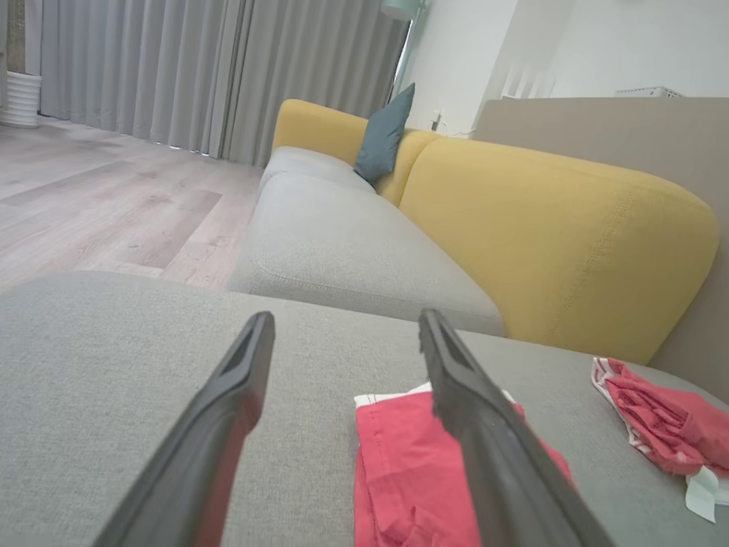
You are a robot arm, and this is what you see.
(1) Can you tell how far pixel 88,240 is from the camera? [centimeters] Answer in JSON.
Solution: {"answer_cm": 126.5}
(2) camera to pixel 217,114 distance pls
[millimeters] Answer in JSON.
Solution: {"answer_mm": 3364}
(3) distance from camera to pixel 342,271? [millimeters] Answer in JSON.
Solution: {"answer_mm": 710}
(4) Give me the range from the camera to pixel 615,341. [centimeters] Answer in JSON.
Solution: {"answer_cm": 76.6}
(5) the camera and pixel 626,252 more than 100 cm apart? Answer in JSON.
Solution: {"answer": false}
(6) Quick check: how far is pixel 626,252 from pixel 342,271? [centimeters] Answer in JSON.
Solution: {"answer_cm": 51.7}
